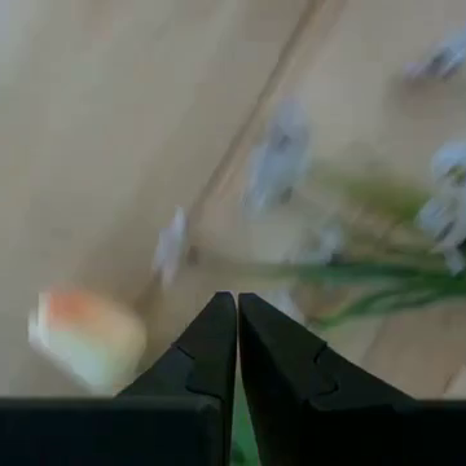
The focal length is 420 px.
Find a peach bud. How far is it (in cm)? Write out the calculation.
Position in the image: (88, 338)
Edges: (34, 310), (138, 362)
Size in the image = sqrt((138 - 34)^2 + (362 - 310)^2) = 116 px
Physical size: about 4.6 cm
Distance from the camera = focal length * physical size / size in the image = 420 * 4.6 / 116 = 16.7 cm
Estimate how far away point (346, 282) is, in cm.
19.6
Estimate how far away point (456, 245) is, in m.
0.201
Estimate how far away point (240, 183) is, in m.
0.200
